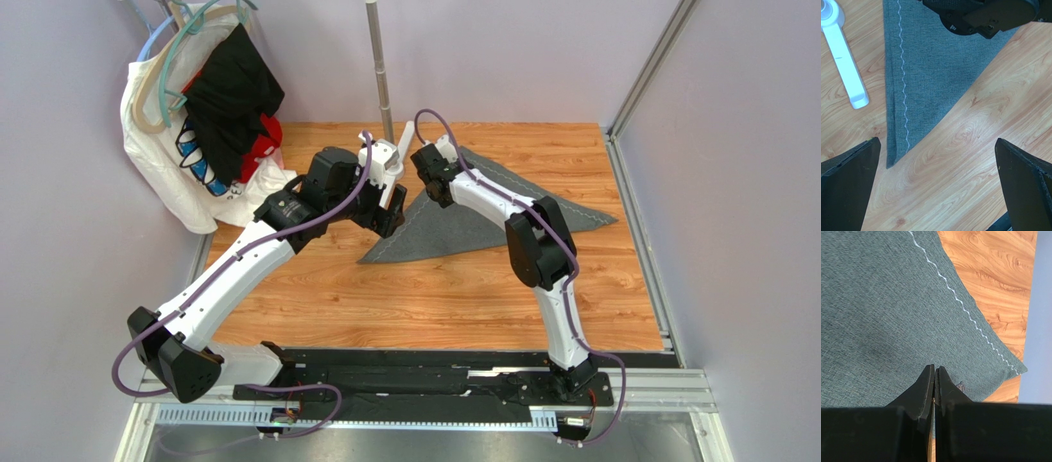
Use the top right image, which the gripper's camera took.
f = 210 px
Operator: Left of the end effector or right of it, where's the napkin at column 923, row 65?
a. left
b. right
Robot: a.
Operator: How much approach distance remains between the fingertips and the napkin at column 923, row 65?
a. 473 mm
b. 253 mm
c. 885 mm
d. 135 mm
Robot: b.
